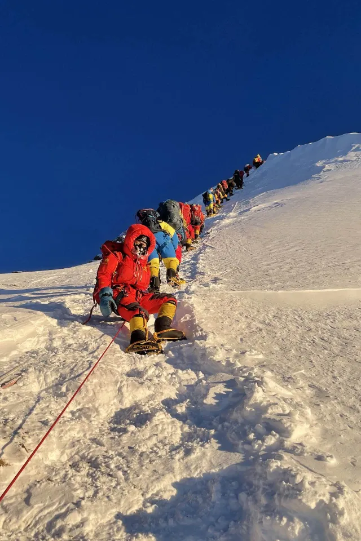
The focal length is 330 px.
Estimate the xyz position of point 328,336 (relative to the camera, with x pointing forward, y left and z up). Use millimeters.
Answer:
(2930, -1301, -577)

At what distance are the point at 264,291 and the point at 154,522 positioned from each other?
3.25 meters

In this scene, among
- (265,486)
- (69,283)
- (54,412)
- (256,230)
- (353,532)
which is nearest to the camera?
(353,532)

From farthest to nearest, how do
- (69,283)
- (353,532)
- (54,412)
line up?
(69,283) > (54,412) > (353,532)

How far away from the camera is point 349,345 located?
2.71m

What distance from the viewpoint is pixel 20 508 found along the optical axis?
1.29 metres

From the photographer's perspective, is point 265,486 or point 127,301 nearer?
point 265,486

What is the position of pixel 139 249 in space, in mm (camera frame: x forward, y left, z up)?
(3828, 470, 236)

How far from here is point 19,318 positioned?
3.12m

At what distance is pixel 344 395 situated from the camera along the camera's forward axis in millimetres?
2021

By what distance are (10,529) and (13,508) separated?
8 cm

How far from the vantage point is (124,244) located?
382 centimetres

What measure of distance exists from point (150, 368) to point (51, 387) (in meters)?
0.68

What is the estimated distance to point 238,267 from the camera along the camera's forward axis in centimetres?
588

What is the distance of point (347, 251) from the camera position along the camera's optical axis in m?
5.67

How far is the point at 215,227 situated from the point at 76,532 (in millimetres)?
11609

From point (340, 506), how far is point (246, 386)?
86 centimetres

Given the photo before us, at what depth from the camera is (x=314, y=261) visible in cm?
541

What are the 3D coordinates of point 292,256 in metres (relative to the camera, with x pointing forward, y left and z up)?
(6.02, -2.02, 0.26)

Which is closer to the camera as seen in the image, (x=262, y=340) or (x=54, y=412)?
(x=54, y=412)

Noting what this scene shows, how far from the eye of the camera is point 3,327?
9.27 ft

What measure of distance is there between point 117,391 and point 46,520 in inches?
35.7

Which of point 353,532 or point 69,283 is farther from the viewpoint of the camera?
point 69,283
